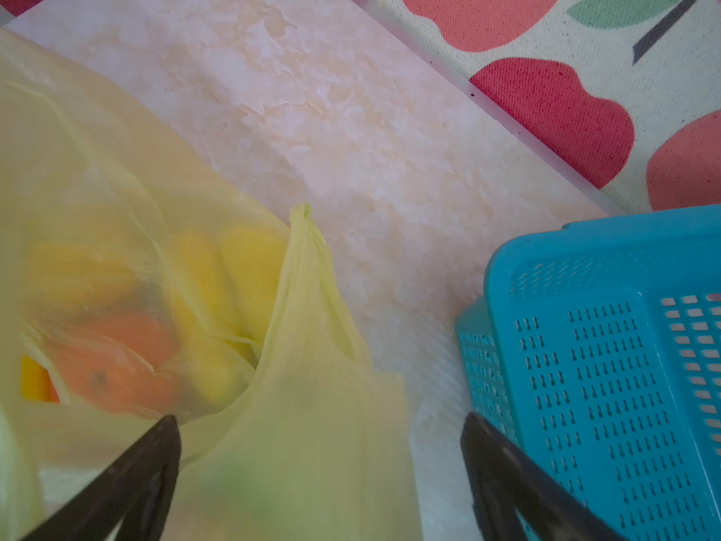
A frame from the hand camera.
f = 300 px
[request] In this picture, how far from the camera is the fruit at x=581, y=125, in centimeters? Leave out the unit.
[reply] 31.3
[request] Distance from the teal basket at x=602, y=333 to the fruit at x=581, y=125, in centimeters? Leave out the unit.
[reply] 19.7
